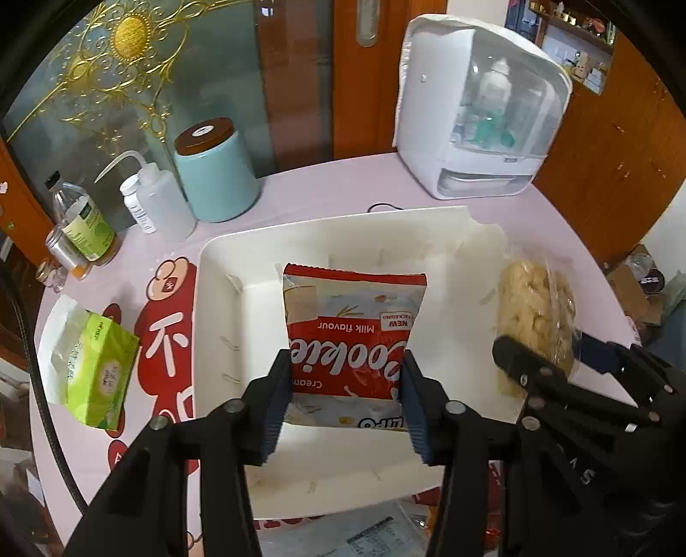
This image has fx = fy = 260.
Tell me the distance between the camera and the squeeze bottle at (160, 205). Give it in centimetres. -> 29.1
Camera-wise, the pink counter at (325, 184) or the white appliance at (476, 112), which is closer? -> white appliance
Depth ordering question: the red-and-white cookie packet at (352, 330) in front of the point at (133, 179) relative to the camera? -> yes
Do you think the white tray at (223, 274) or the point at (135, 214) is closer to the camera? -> white tray at (223, 274)
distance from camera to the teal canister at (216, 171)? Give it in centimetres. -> 29.3
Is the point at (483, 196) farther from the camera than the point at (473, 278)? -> yes
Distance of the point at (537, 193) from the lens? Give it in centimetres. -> 44.1
